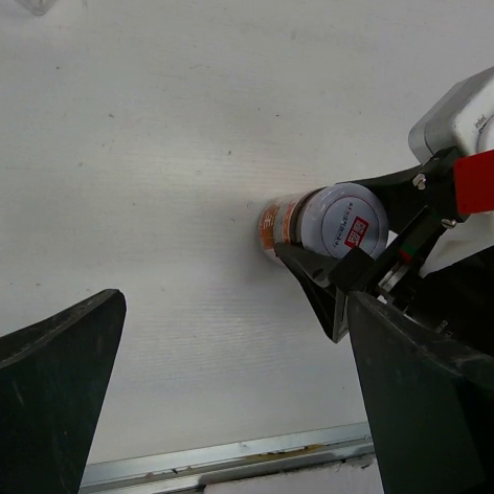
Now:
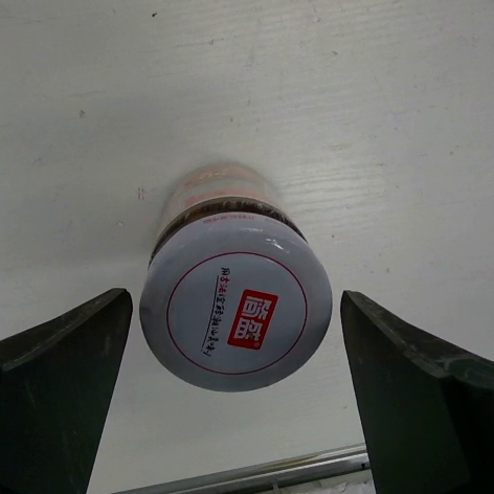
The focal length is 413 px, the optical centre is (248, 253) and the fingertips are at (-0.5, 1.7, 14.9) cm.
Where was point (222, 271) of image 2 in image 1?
[349, 204]
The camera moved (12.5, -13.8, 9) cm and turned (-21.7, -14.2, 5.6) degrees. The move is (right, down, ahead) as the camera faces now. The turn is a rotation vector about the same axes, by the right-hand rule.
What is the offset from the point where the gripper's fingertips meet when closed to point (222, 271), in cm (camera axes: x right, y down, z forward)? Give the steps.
Same point in image 1: (349, 204)
Lens distortion: small
With the camera's turn undone = (349, 204) rotated by (21.7, 14.2, -5.6) degrees = (477, -6)
Disparity in y = -6 - 271 = -277 px
Pixels from centre = -6 - 253 = -259 px
Depth = (focal length * move down - pixels from centre * move ahead) / disparity = (413 * (-13.8) - (-259) * 9) / (-277) = (-5699.4 - (-2331)) / (-277) = -3368.4 / (-277) = 12.2 cm
Right of the camera = (x - centre x) * depth / focal length = (222 - 248) * 12.2 / 413 = -0.8 cm
Down from the camera = (y - centre y) * depth / focal length = (271 - 253) * 12.2 / 413 = 0.5 cm
From the fingertips = (right, down, depth) - fingertips = (-0.8, 0.5, 12.2) - (-0.5, 1.7, 14.9) = (-0.3, -1.2, -2.7) cm
Would the fingertips close on that exact spot? no
